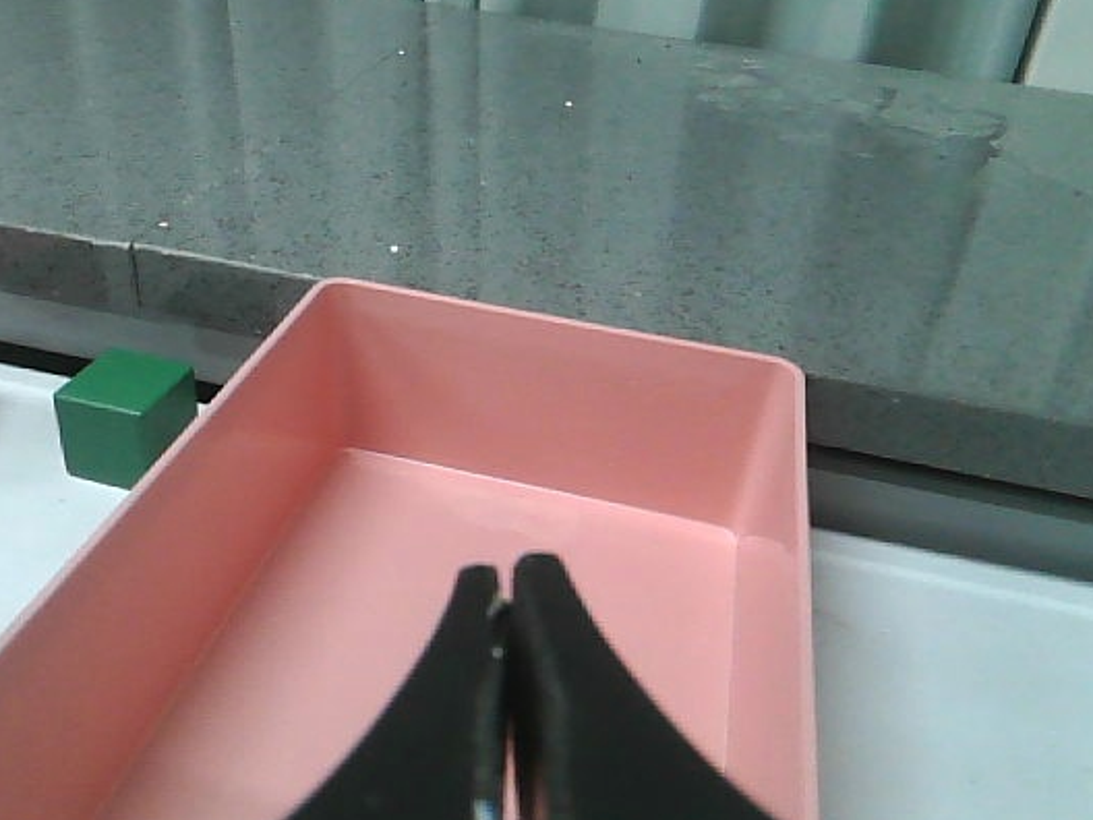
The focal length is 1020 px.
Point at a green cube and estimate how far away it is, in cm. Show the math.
Pixel: (121, 413)
Edges: (66, 469), (167, 359)
Size in pixels = sqrt((167 - 66)^2 + (469 - 359)^2) = 149 px
Physical size: about 7.3 cm
Distance from the camera = focal length * physical size / size in pixels = 1020 * 7.3 / 149 = 50.0 cm
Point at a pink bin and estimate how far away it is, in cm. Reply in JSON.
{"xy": [406, 435], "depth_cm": 54.2}
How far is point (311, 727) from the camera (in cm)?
39.8
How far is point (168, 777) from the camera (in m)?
0.375
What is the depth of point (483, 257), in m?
0.565
